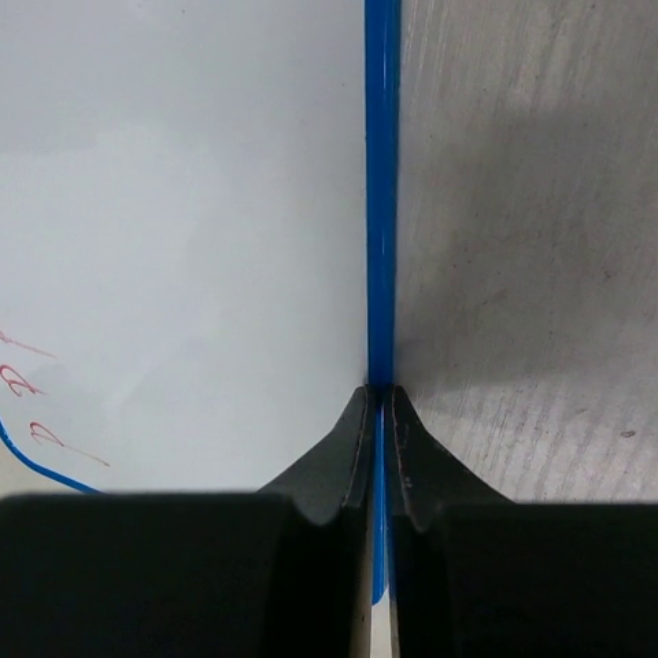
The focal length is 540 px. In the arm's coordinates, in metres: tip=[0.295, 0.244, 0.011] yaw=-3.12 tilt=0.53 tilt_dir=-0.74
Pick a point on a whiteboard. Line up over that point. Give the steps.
Whiteboard: pixel (156, 158)
Spot straight below the gripper: (386, 390)
Offset right in the picture: about -0.068 m
Offset up in the picture: about 0.059 m
Picture right, in the arm's axes = (cos(yaw), sin(yaw)) = (cos(-3.12), sin(-3.12)) = (-1.000, -0.022)
Picture up, in the arm's axes = (-sin(yaw), cos(yaw)) = (0.022, -1.000)
Move = offset right * picture right + offset up * picture up = -0.068 * (-1.000, -0.022) + 0.059 * (0.022, -1.000) = (0.069, -0.058) m
Target = tip + move = (0.295, 0.244) + (0.069, -0.058) = (0.364, 0.186) m
Distance to move = sqrt(0.069^2 + (-0.058)^2) = 0.090 m
Lined up before moving (within 0.02 m)? 0.090 >= 0.02, so no
